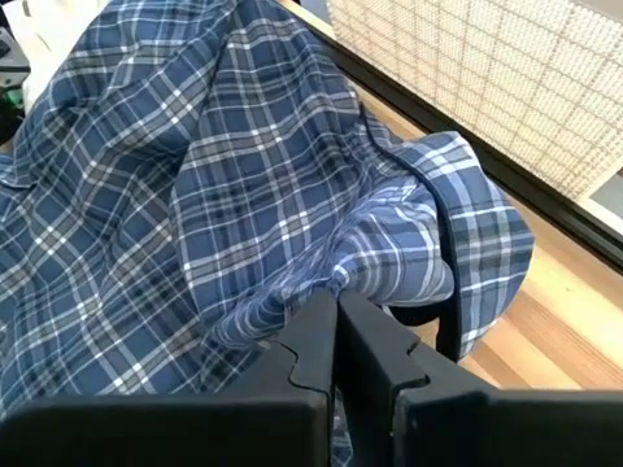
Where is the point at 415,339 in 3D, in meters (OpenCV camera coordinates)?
(0.018, 0.019, 0.075)

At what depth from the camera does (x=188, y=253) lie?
0.351m

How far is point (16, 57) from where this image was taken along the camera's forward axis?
22.95 inches

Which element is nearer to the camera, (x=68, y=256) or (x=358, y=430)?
(x=358, y=430)

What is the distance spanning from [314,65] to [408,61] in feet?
0.301

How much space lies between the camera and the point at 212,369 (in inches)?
12.93

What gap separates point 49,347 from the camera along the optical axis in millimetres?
360

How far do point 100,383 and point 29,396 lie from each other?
6.5 cm

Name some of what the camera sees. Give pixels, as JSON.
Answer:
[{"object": "plaid shirt", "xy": [310, 278]}]

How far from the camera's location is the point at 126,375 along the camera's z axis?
34.2cm

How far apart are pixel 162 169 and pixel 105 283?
12.3 centimetres

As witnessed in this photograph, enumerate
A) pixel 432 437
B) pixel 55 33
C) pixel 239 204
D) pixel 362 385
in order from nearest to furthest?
pixel 432 437, pixel 362 385, pixel 239 204, pixel 55 33

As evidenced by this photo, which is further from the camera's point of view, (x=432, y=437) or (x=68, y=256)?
(x=68, y=256)

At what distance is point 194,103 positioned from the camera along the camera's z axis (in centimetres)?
39.2

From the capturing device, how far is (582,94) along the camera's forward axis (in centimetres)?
28.3

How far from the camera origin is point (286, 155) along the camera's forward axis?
39.6cm

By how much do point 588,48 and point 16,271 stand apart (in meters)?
0.547

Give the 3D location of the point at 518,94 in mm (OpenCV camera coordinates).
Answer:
(159, -108, 329)
